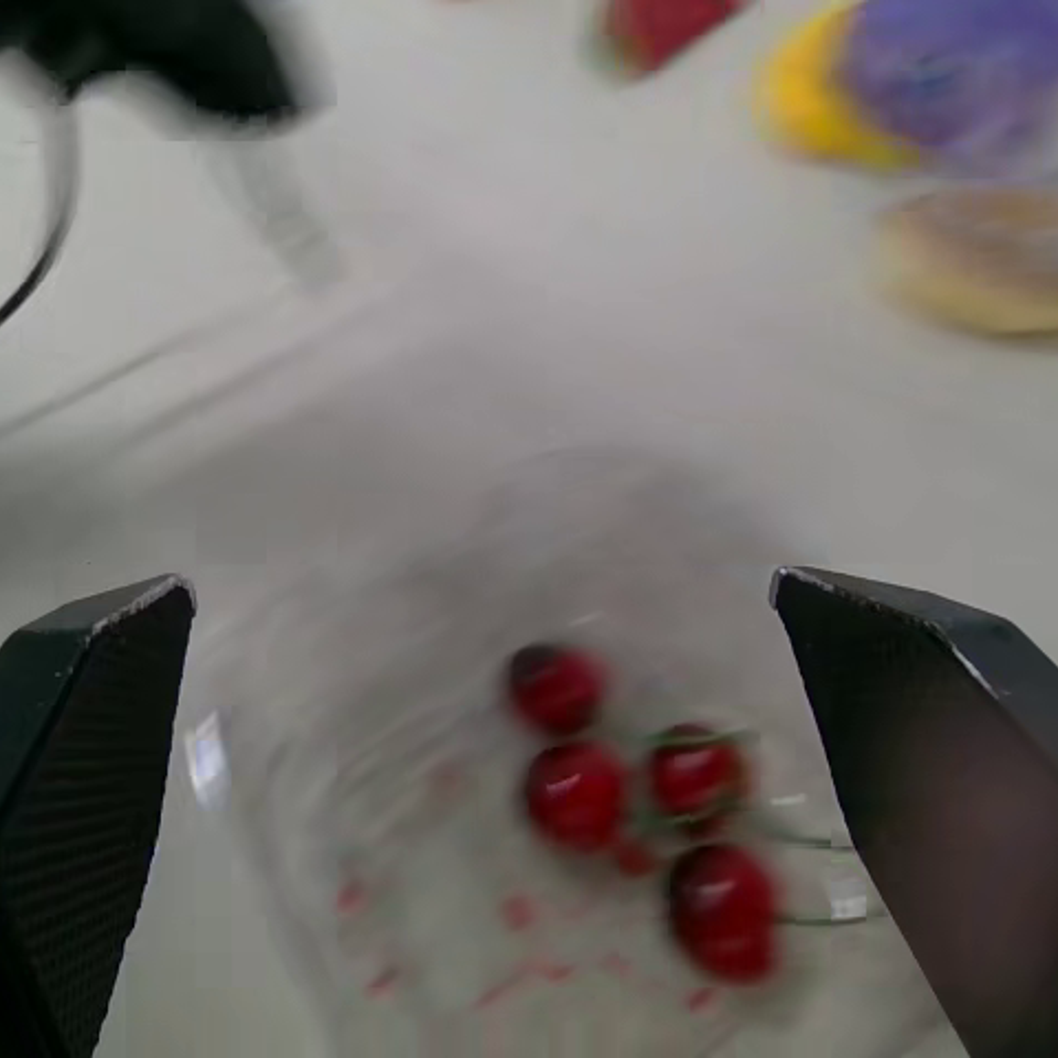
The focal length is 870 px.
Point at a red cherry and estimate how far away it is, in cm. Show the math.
Pixel: (576, 783)
Endpoints: (575, 743), (575, 849)
Size in the image = 849 - 743 = 106 px
True size ~ 2.8 cm
Depth = focal length * true size / size in the image = 870 * 2.8 / 106 = 23.0 cm
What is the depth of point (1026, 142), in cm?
41.3
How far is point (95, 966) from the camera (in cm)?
6.9
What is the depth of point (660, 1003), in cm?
21.8
